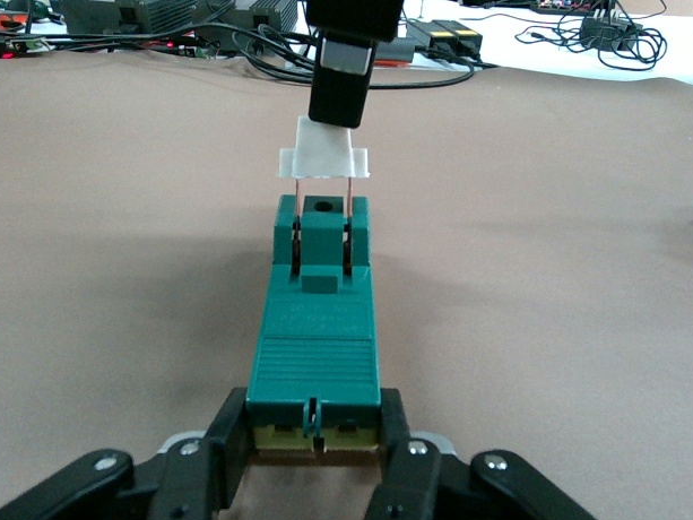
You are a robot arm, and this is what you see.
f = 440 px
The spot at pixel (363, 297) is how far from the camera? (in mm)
The camera sees the spot at pixel (363, 297) at a depth of 173 mm.
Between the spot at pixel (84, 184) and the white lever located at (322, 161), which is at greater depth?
Of the spot at pixel (84, 184) and the white lever located at (322, 161), the one sitting further away is the spot at pixel (84, 184).
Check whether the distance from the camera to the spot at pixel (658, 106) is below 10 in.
no
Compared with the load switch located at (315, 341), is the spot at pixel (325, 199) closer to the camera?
no
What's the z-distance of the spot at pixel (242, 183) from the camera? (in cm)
The spot at pixel (242, 183) lies at roughly 31.1 cm from the camera.
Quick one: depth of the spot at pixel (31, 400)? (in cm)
The estimated depth of the spot at pixel (31, 400) from the camera is 16.8 cm.
